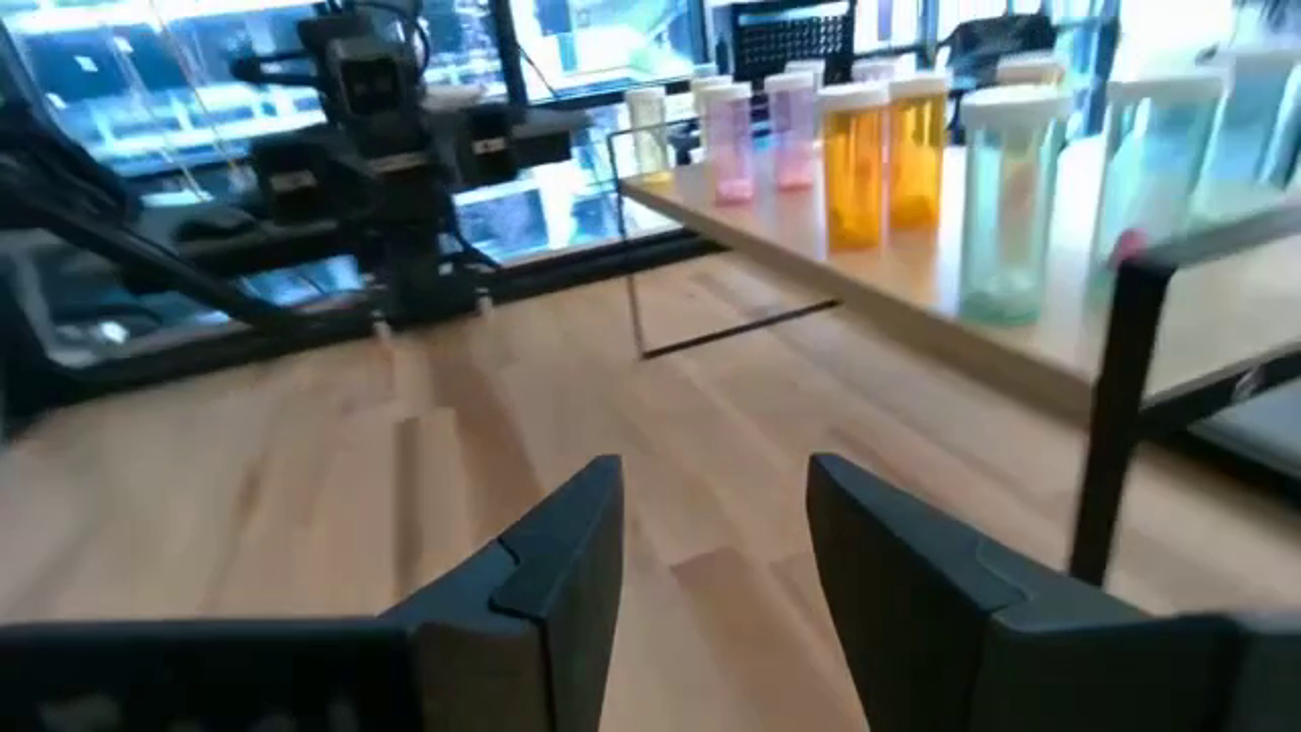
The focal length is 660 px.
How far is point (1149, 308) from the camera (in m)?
0.139
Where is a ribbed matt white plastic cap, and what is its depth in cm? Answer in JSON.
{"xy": [797, 80], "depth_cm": 35.0}
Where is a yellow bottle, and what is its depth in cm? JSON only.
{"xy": [856, 102], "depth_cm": 23.9}
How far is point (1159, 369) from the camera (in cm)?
16.2
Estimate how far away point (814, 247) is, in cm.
27.5
